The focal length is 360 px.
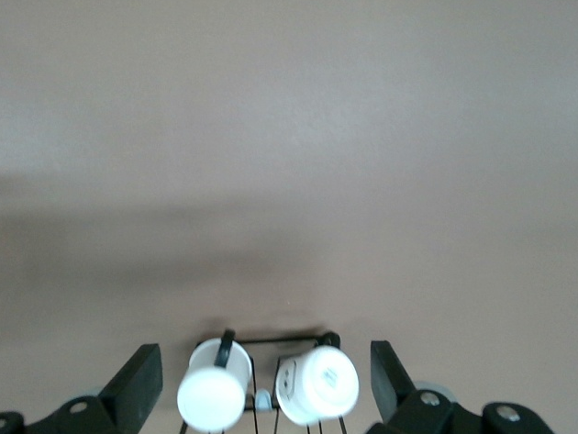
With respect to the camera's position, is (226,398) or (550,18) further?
(550,18)

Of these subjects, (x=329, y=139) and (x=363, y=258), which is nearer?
(x=329, y=139)

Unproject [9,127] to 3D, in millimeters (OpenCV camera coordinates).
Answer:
(-413, -133, 522)

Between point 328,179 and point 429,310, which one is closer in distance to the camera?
point 328,179

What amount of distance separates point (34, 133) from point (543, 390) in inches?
38.09

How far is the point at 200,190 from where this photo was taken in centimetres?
55.3

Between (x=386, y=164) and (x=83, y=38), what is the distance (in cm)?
48.3

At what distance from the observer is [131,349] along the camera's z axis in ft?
1.949

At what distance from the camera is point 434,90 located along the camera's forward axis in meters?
0.543

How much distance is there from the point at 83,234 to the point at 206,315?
9.17 inches

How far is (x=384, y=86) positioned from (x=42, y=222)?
0.569 metres

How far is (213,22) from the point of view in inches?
20.11

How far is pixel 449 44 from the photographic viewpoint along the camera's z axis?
0.532 metres

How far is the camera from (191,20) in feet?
1.670

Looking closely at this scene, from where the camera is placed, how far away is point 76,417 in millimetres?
98

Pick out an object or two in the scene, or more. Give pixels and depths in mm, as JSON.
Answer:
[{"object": "table", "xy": [262, 383], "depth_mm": 617}]

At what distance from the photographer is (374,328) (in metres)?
0.609

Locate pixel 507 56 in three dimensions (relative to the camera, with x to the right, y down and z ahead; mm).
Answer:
(335, -246, 539)
